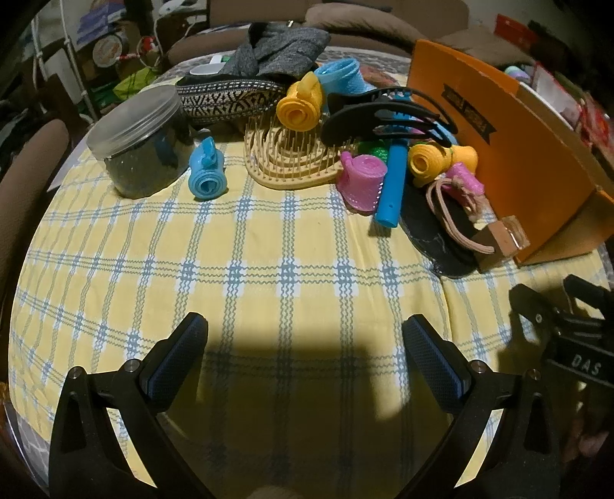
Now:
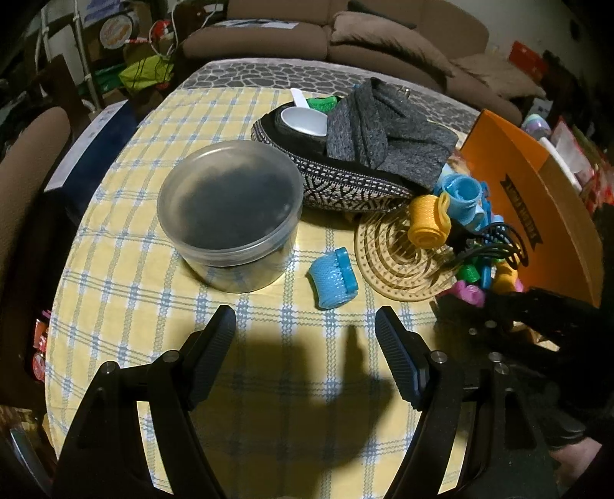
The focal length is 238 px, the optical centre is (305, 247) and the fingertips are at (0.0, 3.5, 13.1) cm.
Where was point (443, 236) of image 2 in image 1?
[309, 106]
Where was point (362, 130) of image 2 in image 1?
[239, 56]
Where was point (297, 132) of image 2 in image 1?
[197, 75]
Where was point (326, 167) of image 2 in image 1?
[201, 84]
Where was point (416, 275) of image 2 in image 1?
[305, 162]
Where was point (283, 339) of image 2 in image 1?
[157, 224]
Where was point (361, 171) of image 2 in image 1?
[227, 79]
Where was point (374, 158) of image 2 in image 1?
[244, 69]
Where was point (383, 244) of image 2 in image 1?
[271, 142]
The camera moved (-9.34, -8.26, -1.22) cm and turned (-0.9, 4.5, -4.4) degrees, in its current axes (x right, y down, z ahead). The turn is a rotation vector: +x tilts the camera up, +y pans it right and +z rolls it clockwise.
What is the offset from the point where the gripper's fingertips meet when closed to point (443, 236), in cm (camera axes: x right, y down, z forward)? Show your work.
Match in image 1: (309, 106)
Lens distortion: too large to triangulate
Estimated depth ≈ 13.9 cm
Right of the camera ≈ 9.2 cm
Down from the camera ≈ -0.8 cm
From the fingertips = (right, down, depth) − fingertips = (9.2, -0.8, 13.9) − (0.0, 3.5, 13.1) = (9.2, -4.3, 0.8) cm
Would the fingertips close on that exact spot? no
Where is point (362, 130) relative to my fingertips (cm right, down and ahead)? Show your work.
Match in image 1: (239, 56)
Lens distortion: too large to triangulate
Estimated depth ≈ 15.1 cm
Right of the camera ≈ 4.1 cm
Down from the camera ≈ -8.4 cm
From the fingertips = (right, down, depth) − fingertips = (4.1, -8.4, 15.1) − (0.0, 3.5, 13.1) = (4.1, -11.9, 2.0) cm
Would the fingertips close on that exact spot? no
